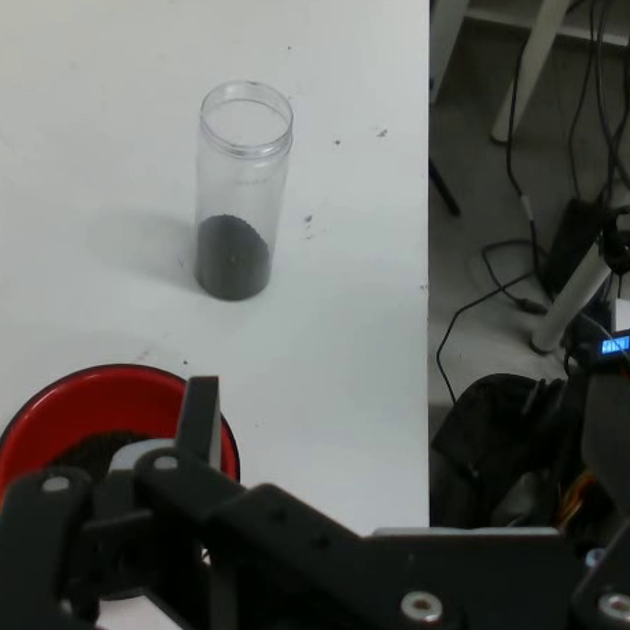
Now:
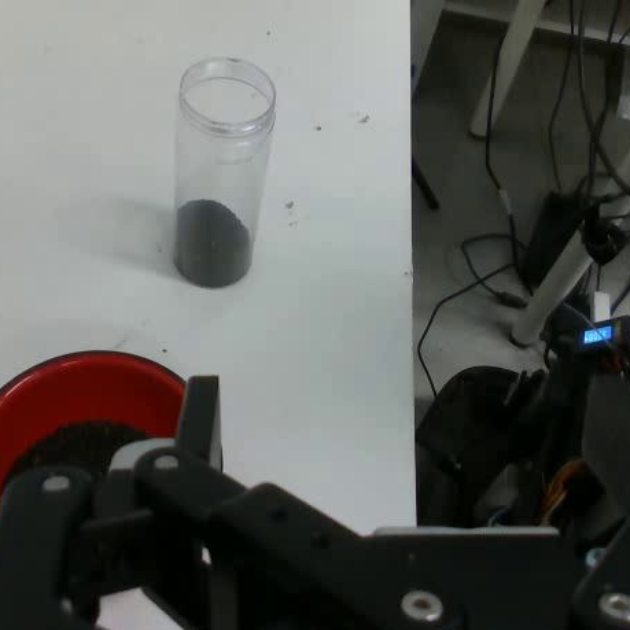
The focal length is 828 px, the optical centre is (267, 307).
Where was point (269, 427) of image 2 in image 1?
[287, 438]
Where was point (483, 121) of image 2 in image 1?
[505, 126]
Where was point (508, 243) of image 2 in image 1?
[529, 250]
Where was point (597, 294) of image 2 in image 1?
[618, 301]
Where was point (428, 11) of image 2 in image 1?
[449, 21]
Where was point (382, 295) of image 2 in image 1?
[398, 308]
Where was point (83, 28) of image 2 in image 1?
[108, 45]
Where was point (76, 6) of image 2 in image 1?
[101, 23]
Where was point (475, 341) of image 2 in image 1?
[495, 347]
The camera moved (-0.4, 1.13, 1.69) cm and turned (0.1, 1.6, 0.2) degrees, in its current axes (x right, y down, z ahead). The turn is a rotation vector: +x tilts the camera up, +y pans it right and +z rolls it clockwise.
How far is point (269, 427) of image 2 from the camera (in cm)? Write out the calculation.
Same point in image 1: (287, 438)
Lens distortion: small
Corrected for the turn = (287, 438) rotated by (-0.1, -1.6, -0.2) degrees = (264, 439)
Parallax in y = 439 - 427 = 12 px
Pixels from centre = 439 - 307 = 132 px
Depth = (focal length * move down - pixels from centre * move ahead) / parallax = (828 * 1.13 - 132 * 1.69) / 12 = (935.64 - 223.08) / 12 = 712.56 / 12 = 59.4 cm
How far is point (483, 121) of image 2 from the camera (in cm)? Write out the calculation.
Same point in image 1: (505, 126)
Lens distortion: small
Corrected for the turn = (505, 126) rotated by (-0.1, -1.6, -0.2) degrees = (479, 128)
Parallax in y = 128 - 121 = 7 px, too small to triangulate
Depth by eye: about 148.7 cm
